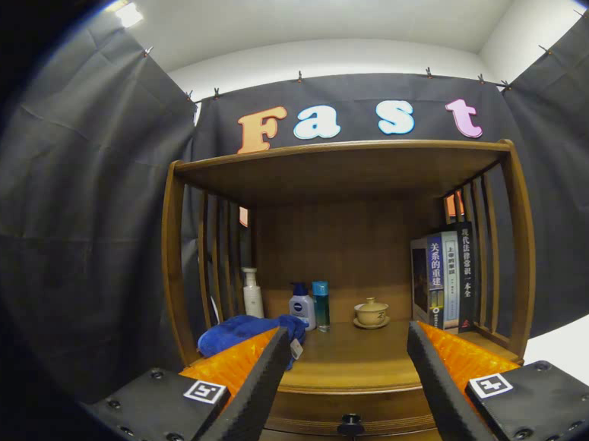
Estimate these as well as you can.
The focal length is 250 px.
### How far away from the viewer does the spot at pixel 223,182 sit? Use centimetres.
About 48.1 centimetres.

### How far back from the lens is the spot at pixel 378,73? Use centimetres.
About 130.7 centimetres.

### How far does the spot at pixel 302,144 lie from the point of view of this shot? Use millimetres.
About 1284 millimetres.

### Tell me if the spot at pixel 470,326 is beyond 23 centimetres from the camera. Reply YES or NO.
YES.

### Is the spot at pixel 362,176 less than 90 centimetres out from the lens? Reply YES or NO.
YES.

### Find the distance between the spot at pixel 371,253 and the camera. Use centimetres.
About 64.3 centimetres.

